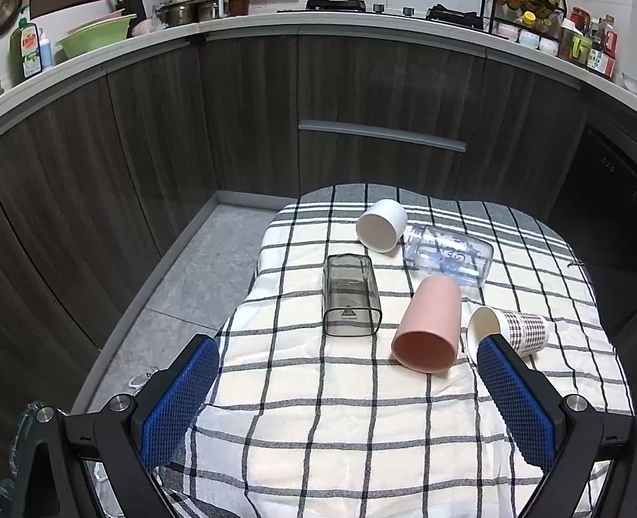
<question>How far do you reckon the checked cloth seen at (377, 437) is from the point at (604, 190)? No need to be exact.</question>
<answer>roughly 90 centimetres</answer>
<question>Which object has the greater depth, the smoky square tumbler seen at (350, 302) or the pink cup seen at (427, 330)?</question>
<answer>the smoky square tumbler</answer>
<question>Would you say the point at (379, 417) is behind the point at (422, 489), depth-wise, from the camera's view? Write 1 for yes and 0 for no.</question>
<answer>1</answer>
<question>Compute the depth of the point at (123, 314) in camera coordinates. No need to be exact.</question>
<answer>roughly 85 centimetres</answer>
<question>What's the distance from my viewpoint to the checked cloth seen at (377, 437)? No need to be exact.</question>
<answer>roughly 28 centimetres</answer>
